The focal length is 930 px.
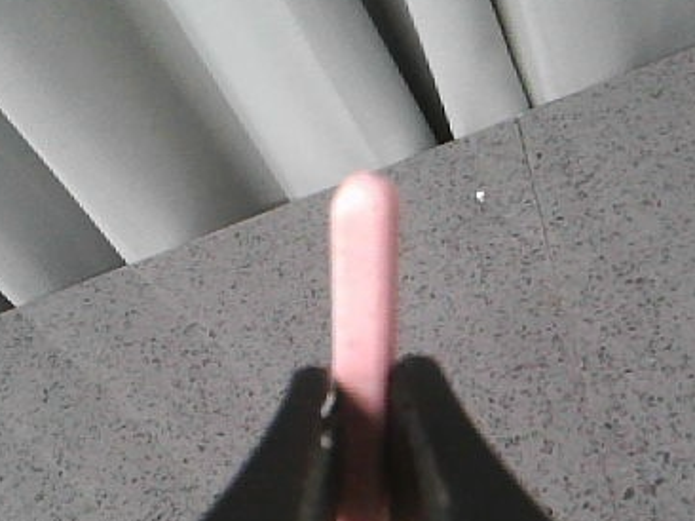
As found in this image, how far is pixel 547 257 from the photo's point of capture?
0.385m

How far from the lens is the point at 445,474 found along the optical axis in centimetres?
8.7

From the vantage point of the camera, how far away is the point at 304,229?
473 mm

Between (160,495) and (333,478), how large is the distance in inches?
12.79

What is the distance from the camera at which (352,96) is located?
449 mm

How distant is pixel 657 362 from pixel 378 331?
251 millimetres

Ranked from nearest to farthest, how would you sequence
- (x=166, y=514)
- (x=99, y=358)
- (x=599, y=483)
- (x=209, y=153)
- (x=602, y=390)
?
(x=599, y=483)
(x=602, y=390)
(x=166, y=514)
(x=99, y=358)
(x=209, y=153)

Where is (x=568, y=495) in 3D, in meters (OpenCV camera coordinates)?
(0.072, 0.076, 0.312)

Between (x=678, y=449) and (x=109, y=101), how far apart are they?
313mm

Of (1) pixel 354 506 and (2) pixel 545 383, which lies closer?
(1) pixel 354 506

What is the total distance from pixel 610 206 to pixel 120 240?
0.878 feet

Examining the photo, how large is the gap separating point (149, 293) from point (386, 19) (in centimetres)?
18.8

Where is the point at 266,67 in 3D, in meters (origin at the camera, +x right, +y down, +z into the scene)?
(-0.039, -0.093, 0.447)

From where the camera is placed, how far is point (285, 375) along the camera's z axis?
408 millimetres

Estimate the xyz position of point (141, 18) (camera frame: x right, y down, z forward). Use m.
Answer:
(-0.103, -0.121, 0.460)

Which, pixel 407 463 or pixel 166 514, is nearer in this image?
pixel 407 463

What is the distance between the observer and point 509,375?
35.4cm

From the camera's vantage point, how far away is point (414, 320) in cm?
39.6

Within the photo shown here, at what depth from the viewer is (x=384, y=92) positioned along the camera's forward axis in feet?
1.488

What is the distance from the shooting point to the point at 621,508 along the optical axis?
0.301 metres

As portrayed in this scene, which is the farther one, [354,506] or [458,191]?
[458,191]

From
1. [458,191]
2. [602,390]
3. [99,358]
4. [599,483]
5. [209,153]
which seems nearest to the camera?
[599,483]

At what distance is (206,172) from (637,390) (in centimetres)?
27.7
